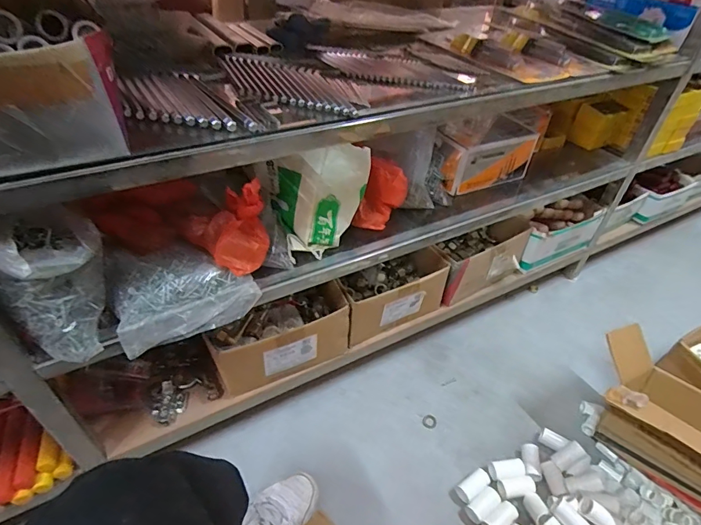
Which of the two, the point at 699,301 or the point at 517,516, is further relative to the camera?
the point at 699,301

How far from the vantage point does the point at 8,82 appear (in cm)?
28.7

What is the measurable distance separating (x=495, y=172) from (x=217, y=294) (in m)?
0.532

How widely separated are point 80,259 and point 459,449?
2.170ft

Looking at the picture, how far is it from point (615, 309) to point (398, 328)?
60.4cm

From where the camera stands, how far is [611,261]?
1.146 metres

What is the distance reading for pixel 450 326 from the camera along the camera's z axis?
0.953 metres

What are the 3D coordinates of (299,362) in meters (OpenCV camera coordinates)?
(-0.085, 0.168, 0.695)

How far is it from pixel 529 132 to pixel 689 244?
0.810 metres

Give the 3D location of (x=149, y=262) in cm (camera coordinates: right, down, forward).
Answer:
(-24.4, 0.0, 50.2)

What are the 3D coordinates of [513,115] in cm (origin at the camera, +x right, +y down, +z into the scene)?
(31.1, -28.1, 78.9)

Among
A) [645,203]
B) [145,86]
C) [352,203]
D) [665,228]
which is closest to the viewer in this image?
[145,86]

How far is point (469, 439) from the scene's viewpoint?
2.476ft

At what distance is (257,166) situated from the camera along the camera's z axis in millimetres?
592

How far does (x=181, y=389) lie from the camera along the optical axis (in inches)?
26.46

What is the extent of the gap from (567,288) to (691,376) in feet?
1.083

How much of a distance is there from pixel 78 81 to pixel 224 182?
0.266 meters

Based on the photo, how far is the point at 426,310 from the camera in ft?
2.702

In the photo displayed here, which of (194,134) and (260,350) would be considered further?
(260,350)

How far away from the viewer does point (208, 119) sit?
41.6cm

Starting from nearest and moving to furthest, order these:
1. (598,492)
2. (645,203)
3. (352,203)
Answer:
(352,203) → (598,492) → (645,203)

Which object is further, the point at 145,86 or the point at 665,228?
the point at 665,228

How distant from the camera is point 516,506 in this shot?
671mm
